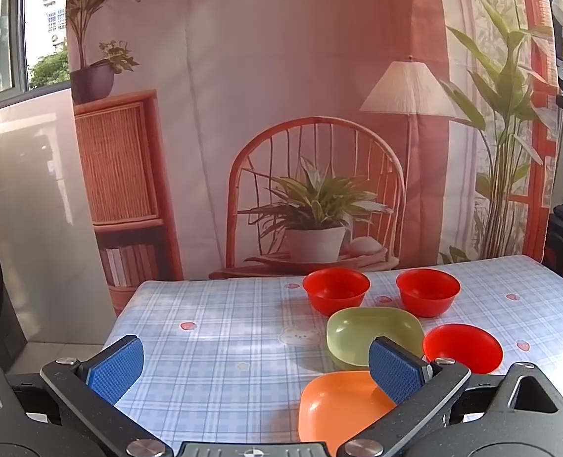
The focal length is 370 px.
depth from camera for the spot at pixel (378,75)
[centimetres] Tell me briefly. Answer: Close to 74.8 cm.
Which is closer: the spot at pixel (309,2), the spot at pixel (9,205)? Tell me briefly. Answer: That would be the spot at pixel (309,2).
Could you work out the distance between the spot at pixel (378,75) and the spot at pixel (309,2)? [centimetres] Tell me briefly. Answer: I get 21.7 cm.
What distance separates the spot at pixel (441,160) from the camera? [centimetres] Tell me briefly. Answer: 83.0 cm.
Which sits closer to the camera, the spot at pixel (266,319) or the spot at pixel (183,284), in this frame? Tell me briefly. Answer: The spot at pixel (266,319) sits closer.
Please tell me the depth of the spot at pixel (53,223) as seen from the camera. [centimetres] Tell me briefly. Answer: It's 117.5 cm away.
